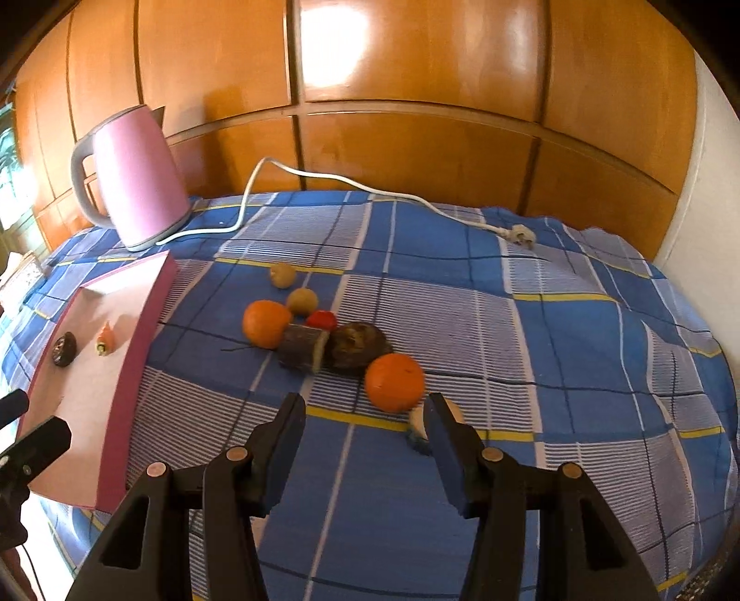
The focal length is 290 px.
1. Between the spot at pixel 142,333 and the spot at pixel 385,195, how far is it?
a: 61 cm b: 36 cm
b
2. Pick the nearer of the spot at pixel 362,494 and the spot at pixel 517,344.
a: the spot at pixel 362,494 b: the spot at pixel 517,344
a
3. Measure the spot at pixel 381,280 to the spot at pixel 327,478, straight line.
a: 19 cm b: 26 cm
a
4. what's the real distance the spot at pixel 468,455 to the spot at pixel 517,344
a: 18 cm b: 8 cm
a
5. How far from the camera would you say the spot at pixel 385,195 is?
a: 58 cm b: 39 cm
b
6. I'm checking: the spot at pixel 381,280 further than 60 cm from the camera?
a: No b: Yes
a
